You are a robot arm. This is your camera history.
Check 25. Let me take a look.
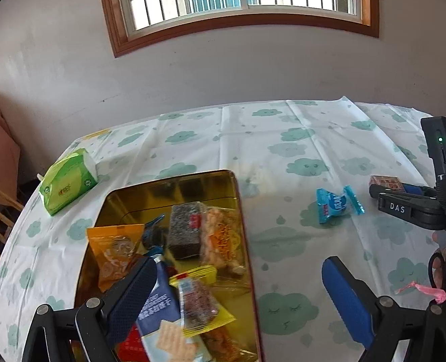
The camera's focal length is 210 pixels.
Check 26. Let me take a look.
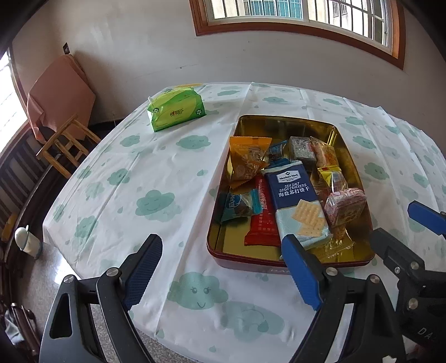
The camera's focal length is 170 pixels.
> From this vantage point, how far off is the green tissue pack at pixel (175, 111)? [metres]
0.360
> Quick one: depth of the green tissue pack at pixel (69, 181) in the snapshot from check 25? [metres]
0.324
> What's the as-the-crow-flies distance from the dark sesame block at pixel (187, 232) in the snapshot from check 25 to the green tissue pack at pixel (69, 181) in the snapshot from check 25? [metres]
0.290
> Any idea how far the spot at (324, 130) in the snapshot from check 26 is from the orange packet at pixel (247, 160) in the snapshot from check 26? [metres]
0.167
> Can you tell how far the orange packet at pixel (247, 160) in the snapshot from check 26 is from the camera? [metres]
0.224
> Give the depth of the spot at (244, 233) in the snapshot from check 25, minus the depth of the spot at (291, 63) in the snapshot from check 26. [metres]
-0.677
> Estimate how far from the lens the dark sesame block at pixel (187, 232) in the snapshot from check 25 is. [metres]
0.215
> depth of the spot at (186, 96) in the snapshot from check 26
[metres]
0.358
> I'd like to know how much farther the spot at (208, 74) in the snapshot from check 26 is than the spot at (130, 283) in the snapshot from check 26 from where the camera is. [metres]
1.033
